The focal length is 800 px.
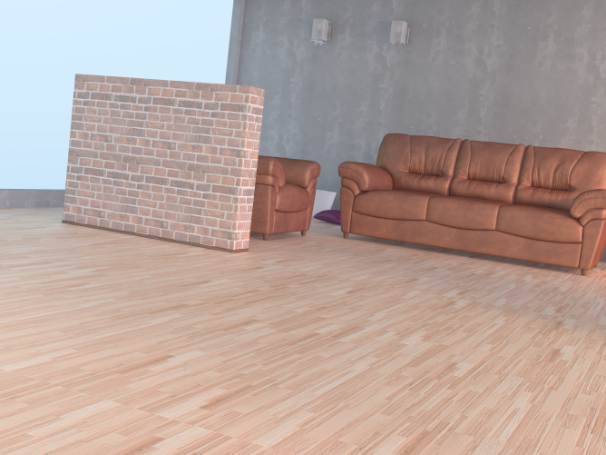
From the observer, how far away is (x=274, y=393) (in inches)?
88.4

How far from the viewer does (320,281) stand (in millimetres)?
4368

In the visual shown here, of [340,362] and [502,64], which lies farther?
[502,64]

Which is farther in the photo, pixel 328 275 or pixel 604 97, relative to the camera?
pixel 604 97

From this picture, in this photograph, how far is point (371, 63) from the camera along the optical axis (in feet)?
28.0

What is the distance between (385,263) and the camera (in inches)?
214

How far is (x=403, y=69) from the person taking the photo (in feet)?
27.5

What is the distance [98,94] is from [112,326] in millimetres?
3088

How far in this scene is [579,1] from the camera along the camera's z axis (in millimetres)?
7646

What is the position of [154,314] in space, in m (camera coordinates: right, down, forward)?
(-0.57, 0.33, 3.06)

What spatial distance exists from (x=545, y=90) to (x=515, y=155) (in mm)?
1192

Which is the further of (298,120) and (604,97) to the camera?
(298,120)

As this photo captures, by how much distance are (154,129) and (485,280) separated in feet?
7.79

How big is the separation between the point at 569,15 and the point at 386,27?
181cm

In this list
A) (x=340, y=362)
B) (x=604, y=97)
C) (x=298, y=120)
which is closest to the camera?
(x=340, y=362)

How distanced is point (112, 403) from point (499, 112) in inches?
262

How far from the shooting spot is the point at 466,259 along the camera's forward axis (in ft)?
20.7

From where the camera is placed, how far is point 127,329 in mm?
2785

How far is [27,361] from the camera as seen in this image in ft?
7.46

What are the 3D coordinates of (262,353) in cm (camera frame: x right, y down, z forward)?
(-13, 42, 267)

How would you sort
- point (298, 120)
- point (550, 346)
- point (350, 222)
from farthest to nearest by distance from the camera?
point (298, 120), point (350, 222), point (550, 346)

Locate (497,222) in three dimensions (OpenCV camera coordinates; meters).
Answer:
(1.51, -0.04, 6.30)

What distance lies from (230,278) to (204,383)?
187 centimetres
